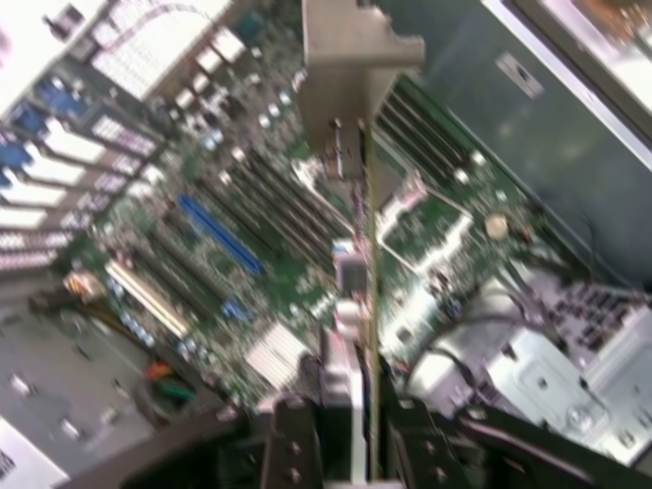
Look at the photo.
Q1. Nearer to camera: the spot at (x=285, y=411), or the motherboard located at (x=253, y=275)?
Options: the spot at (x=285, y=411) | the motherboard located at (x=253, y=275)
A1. the spot at (x=285, y=411)

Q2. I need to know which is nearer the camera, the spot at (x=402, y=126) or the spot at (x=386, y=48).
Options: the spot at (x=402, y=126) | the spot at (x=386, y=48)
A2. the spot at (x=386, y=48)

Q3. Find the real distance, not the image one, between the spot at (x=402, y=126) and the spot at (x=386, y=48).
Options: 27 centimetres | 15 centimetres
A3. 27 centimetres

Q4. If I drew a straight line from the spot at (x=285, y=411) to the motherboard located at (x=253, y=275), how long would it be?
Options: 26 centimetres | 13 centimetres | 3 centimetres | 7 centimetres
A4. 26 centimetres

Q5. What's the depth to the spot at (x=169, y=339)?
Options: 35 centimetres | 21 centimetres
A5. 35 centimetres

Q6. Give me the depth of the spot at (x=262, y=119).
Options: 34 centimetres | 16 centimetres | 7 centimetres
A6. 34 centimetres

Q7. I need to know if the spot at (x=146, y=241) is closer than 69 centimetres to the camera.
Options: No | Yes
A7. Yes

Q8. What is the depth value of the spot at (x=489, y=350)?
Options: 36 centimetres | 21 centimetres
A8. 36 centimetres

